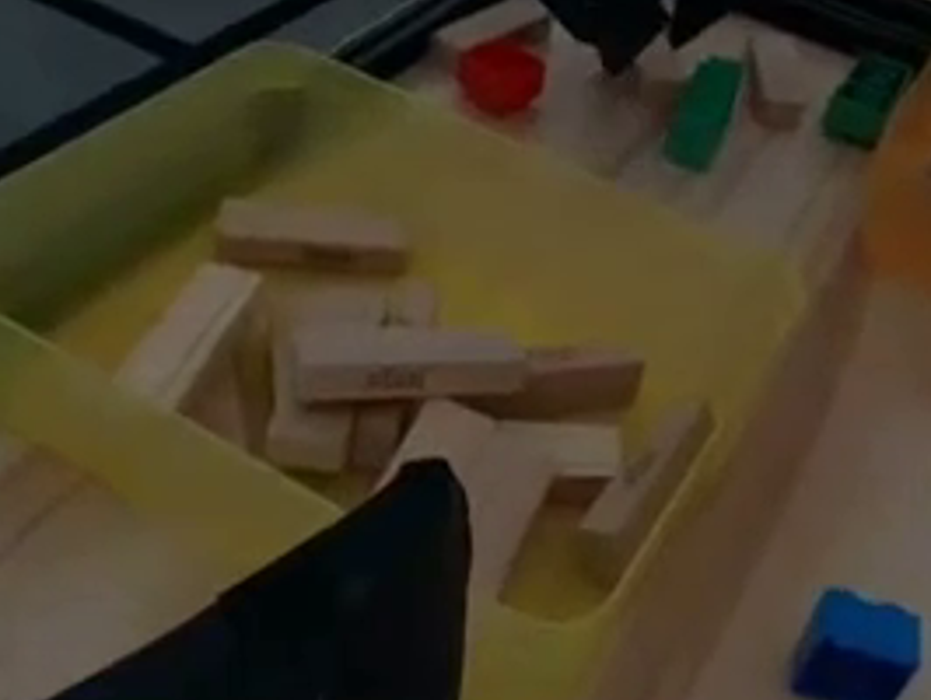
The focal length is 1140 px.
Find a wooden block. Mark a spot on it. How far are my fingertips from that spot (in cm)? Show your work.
Where the fingertips would meet: pixel (729, 526), depth ≈ 11.0 cm
Wooden block: pixel (323, 236), depth ≈ 46.5 cm
Ahead = object depth − fingertip depth = 46.5 − 11.0 = 35.5 cm
Right of the fingertips ≈ -13.3 cm
Down from the fingertips ≈ -5.7 cm
Distance = √(ahead² + right² + down²) = √(35.5² + (-13.3)² + (-5.7)²) = 38.3 cm
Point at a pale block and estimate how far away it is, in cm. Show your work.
Location: (362, 365)
Edges: (295, 364), (523, 364)
Apparent size = 523 − 295 = 228 px
Real size ≈ 7.7 cm
Depth = focal length × real size / apparent size = 1140 × 7.7 / 228 = 38.5 cm
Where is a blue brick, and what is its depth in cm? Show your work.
Location: (862, 638)
Edges: (804, 636), (914, 670)
Apparent size = √((914 − 804)² + (670 − 636)²) = 115 px
Real size ≈ 3.5 cm
Depth = focal length × real size / apparent size = 1140 × 3.5 / 115 = 34.7 cm
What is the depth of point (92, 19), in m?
2.178
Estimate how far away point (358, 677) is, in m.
0.071
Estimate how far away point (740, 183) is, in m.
0.574
